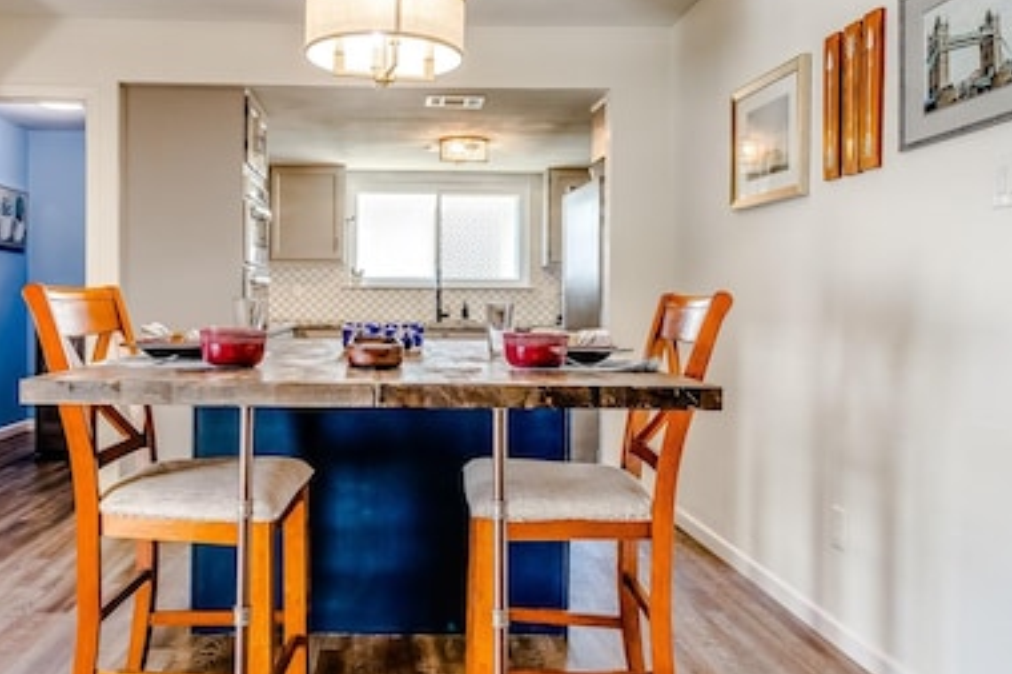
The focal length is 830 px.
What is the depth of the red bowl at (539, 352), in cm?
166.1
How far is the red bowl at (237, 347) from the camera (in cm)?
162.1
